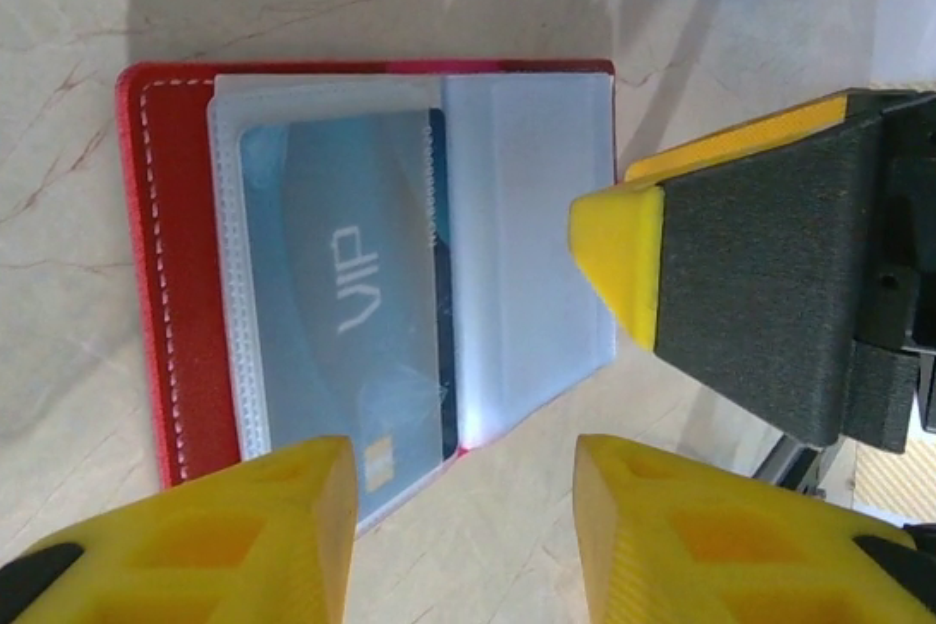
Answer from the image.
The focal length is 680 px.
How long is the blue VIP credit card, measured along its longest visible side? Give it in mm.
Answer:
85 mm
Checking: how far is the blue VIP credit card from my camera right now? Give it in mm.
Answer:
133 mm
